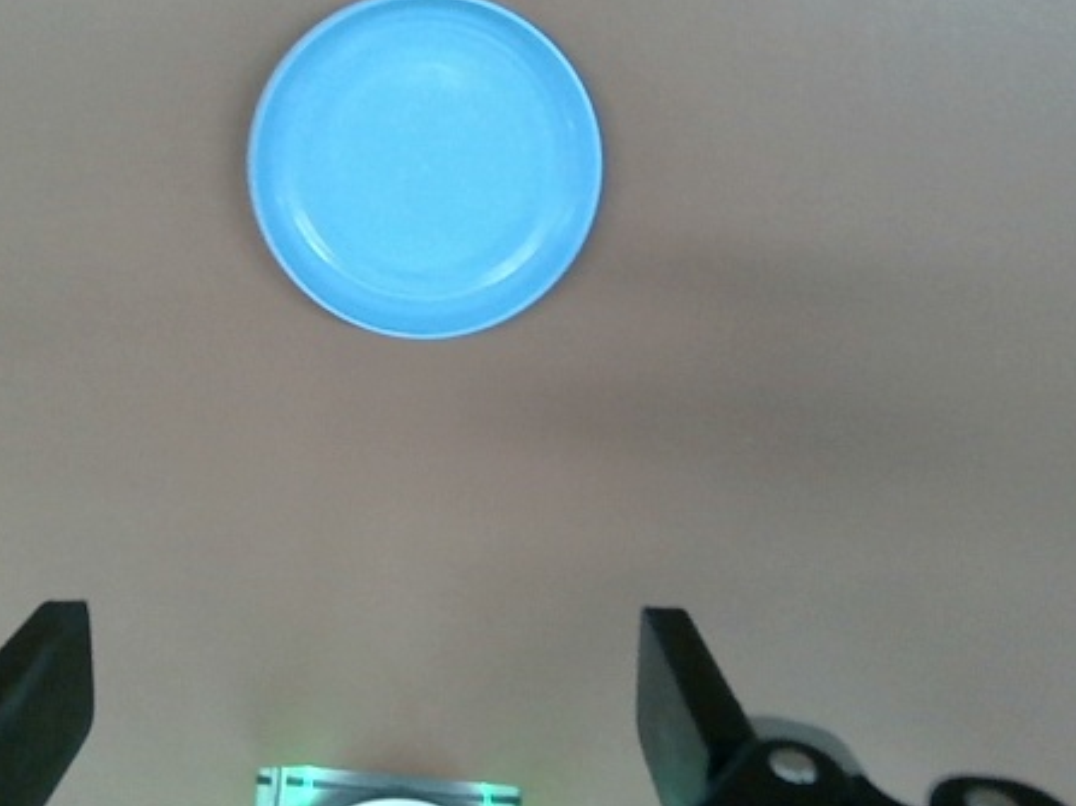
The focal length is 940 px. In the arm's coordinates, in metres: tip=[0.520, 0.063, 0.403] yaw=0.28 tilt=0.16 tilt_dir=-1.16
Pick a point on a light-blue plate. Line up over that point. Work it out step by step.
Light-blue plate: at (424, 135)
Going straight down, the gripper lands at: (393, 200)
Error right in the picture ≈ 0.018 m
Error up in the picture ≈ 0.037 m
Picture right, in the arm's axes = (cos(yaw), sin(yaw)) = (cos(0.28), sin(0.28)) = (0.961, 0.276)
Picture up, in the arm's axes = (-sin(yaw), cos(yaw)) = (-0.276, 0.961)
Move = error right × picture right + error up × picture up = 0.018 × (0.961, 0.276) + 0.037 × (-0.276, 0.961) = (0.007, 0.041) m
Target = tip + move = (0.520, 0.063) + (0.007, 0.041) = (0.527, 0.104) m
Distance to move = √(0.007² + 0.041²) = 0.042 m
Lined up before moving (within 0.02 m)? 0.042 ≥ 0.02, so no
